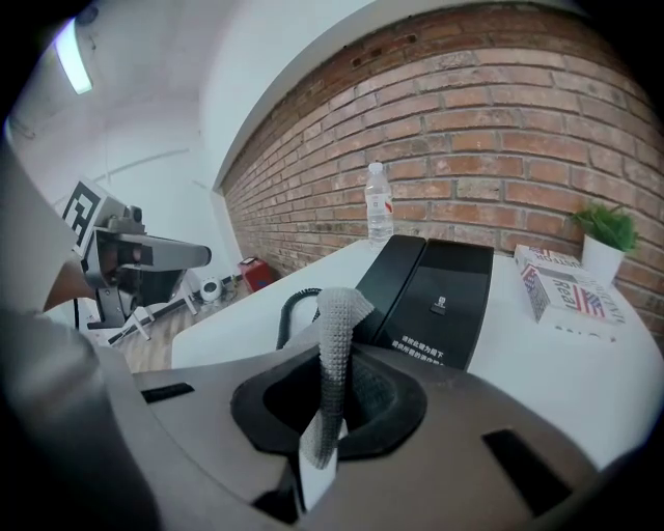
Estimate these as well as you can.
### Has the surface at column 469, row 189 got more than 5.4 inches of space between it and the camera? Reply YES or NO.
YES

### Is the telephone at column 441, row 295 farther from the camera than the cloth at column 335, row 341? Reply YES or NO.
YES

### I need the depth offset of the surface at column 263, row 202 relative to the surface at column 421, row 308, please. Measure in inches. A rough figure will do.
37 inches

